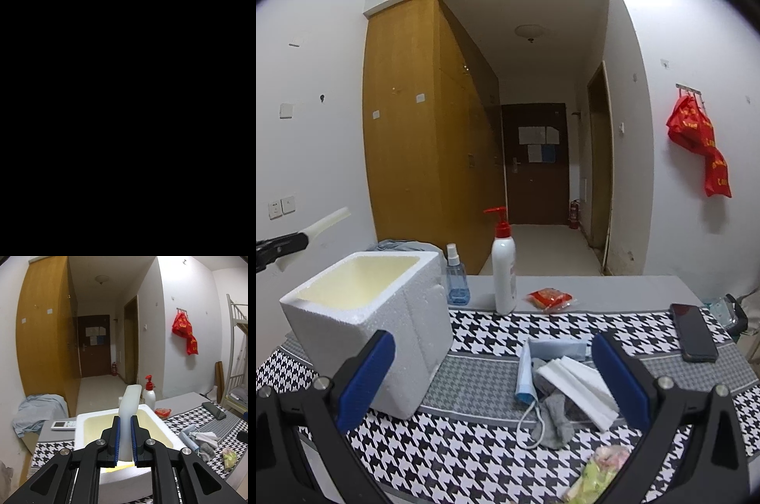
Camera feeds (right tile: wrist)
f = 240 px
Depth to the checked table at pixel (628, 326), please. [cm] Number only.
38.7

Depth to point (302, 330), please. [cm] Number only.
19.6

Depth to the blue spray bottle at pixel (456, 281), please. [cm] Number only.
47.7

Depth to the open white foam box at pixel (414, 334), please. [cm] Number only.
25.3

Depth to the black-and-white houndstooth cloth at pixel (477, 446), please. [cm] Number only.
19.9

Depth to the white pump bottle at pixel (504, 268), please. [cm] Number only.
41.6

